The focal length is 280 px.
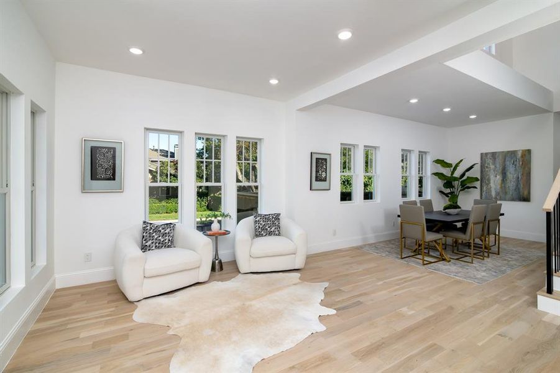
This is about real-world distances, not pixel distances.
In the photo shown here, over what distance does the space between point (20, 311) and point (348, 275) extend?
11.6ft

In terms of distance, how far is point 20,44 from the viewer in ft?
7.68

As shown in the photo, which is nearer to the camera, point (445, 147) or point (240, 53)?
point (240, 53)

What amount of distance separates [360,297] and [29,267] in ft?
10.9

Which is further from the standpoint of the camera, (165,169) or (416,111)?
(416,111)

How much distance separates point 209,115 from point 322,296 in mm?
3178

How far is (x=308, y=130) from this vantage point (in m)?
5.23

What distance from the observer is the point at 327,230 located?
18.0 feet

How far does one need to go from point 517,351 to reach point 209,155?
4.30m

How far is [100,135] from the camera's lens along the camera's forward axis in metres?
3.73

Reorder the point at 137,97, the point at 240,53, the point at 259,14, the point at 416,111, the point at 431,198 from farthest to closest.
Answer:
the point at 431,198 → the point at 416,111 → the point at 137,97 → the point at 240,53 → the point at 259,14

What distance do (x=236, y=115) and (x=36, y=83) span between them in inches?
103

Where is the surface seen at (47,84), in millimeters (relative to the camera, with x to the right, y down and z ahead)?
(-2583, -1129, 3139)

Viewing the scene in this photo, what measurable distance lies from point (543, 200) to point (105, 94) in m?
8.62

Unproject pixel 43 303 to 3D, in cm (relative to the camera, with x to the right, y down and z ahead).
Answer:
(-248, 122, 296)

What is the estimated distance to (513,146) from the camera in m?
6.60

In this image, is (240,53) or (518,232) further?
(518,232)

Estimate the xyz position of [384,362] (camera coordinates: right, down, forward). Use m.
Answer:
(0.77, 1.30, 2.09)

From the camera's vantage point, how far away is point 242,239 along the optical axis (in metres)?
3.96

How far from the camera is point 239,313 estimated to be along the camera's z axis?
9.29 ft

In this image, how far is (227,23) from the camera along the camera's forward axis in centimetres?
268

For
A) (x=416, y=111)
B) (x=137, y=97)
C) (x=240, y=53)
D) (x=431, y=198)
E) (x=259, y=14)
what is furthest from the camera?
(x=431, y=198)

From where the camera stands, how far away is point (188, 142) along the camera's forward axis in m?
4.35
